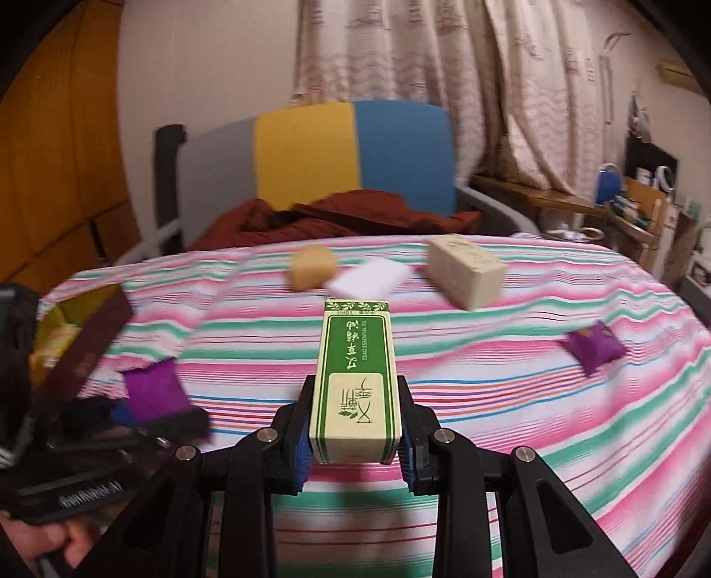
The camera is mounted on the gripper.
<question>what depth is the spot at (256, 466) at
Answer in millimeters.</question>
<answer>63mm</answer>
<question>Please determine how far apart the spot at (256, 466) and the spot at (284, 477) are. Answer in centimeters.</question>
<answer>0.8cm</answer>
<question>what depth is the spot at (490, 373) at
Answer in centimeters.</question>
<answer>20.1cm</answer>
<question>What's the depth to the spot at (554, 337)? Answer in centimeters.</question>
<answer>22.7cm</answer>
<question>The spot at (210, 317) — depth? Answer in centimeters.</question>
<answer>28.9cm</answer>
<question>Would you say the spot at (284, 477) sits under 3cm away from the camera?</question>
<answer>Nope</answer>
